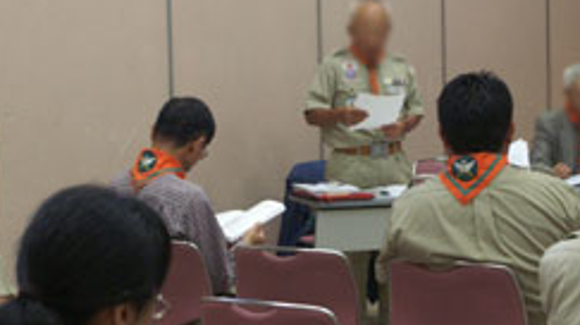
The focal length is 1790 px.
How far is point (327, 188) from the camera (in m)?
8.415
